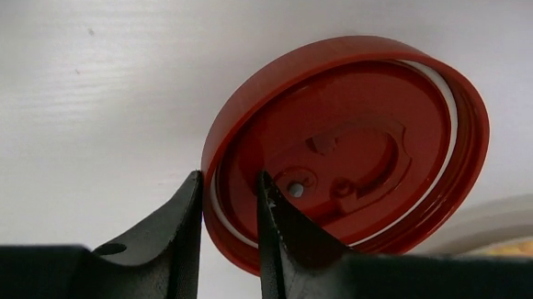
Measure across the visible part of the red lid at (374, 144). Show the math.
Physical size ≈ 11.0 cm
Endpoints: (202, 169), (488, 128)
Size in pixels = √((488 - 202)² + (169 - 128)²) = 289 px
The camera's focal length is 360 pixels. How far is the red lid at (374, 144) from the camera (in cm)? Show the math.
Depth = focal length · physical size / size in pixels = 360 · 11.0 / 289 = 13.7 cm
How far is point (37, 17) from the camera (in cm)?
16.3
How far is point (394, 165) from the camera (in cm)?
15.3
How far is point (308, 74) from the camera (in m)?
0.117
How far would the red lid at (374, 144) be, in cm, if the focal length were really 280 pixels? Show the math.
Depth = focal length · physical size / size in pixels = 280 · 11.0 / 289 = 10.7 cm
